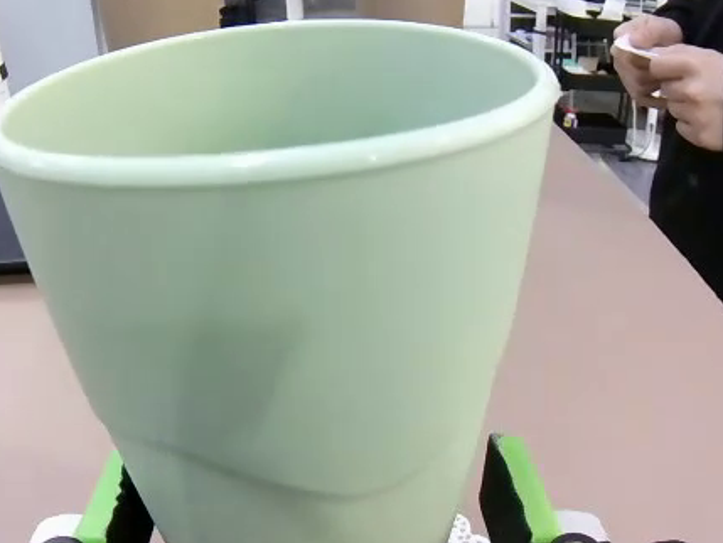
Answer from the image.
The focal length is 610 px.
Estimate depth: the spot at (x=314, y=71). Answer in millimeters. 114 millimeters
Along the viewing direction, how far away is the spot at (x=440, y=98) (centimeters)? 10.6 centimeters
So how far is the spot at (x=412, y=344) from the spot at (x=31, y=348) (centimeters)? 28.1 centimeters
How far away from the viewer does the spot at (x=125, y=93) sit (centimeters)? 10.0 centimeters
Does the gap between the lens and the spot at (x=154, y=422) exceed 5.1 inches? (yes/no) no
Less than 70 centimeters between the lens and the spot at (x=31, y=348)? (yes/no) yes
